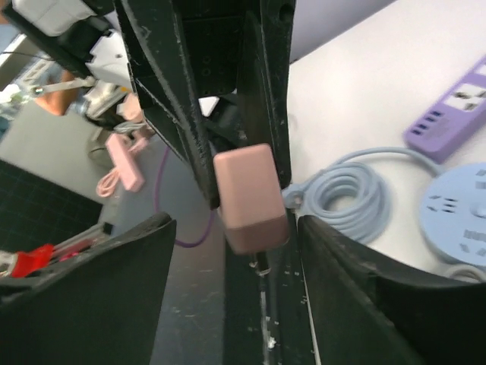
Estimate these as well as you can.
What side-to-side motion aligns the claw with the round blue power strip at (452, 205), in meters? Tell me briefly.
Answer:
Looks like 0.216 m right.
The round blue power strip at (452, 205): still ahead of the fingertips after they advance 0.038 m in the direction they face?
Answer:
Yes
